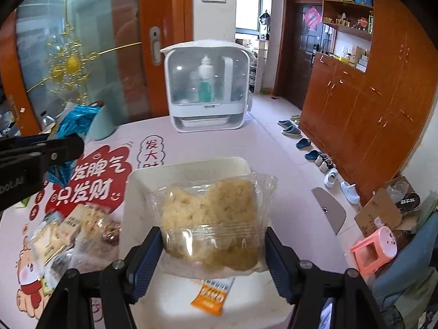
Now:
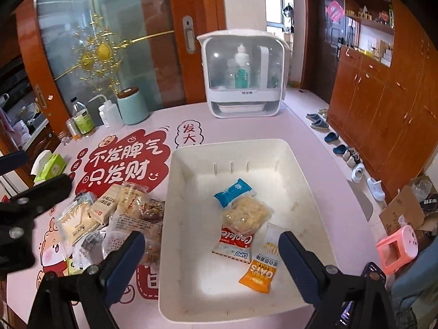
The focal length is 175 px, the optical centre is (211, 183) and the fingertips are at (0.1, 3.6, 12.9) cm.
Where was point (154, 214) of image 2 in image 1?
[115, 236]
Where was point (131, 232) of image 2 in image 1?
[93, 255]
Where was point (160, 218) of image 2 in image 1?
[119, 241]
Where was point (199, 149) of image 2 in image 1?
[156, 170]
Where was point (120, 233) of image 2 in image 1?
[83, 256]
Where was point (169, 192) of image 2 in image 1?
[126, 215]
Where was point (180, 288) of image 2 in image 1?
[143, 308]
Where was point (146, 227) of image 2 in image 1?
[107, 250]
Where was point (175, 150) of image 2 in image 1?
[134, 170]
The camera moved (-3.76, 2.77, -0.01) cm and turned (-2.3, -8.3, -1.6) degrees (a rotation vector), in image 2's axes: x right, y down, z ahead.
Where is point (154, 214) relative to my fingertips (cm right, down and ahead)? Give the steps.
In image 1: (115, 236)
Lens distortion: too large to triangulate
Depth by eye: about 33.9 cm
Right of the camera: about -11.5 cm
Down from the camera: about 6.3 cm
Offset = (right, down, depth) - fingertips = (-11.5, 6.3, 33.9) - (0.1, 3.6, 12.9) = (-11.6, 2.7, 21.0) cm
Would the fingertips close on that exact spot? no
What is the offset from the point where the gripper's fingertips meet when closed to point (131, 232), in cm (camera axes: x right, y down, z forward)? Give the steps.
In image 1: (93, 255)
Lens distortion: too large to triangulate
Depth by eye: about 27.5 cm
Right of the camera: about -13.9 cm
Down from the camera: about 8.5 cm
Offset = (right, down, depth) - fingertips = (-13.9, 8.5, 27.5) - (0.1, 3.6, 12.9) = (-14.0, 4.9, 14.6) cm
Would the fingertips close on that exact spot? no
